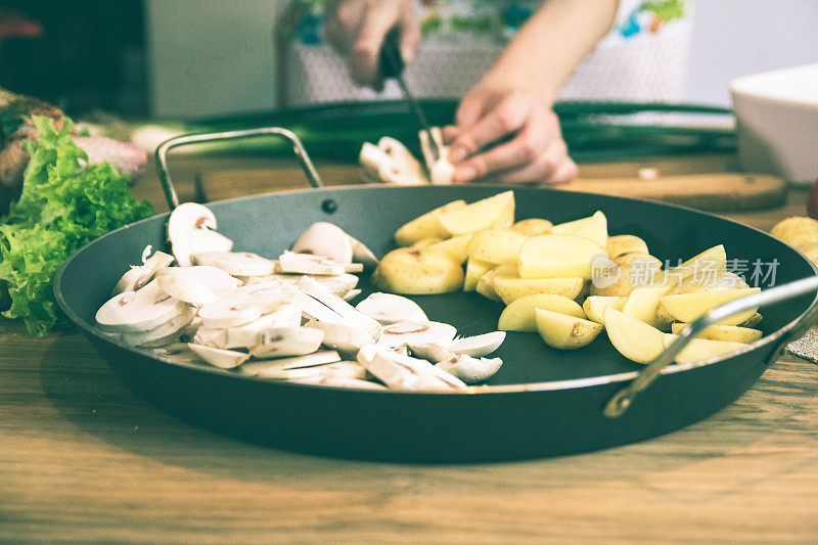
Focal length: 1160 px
(1) To grasp the potato wedge seen at (x=706, y=304), what opening width is needed?
Solution: About 2.2cm.
(2) The pan handle seen at (x=228, y=137) and the potato wedge seen at (x=706, y=304): which is the larger item?
Solution: The pan handle.
(3) Compute the norm of the vector from the potato wedge seen at (x=706, y=304) to the pan handle seen at (x=228, y=137).
Solution: About 36.7cm.
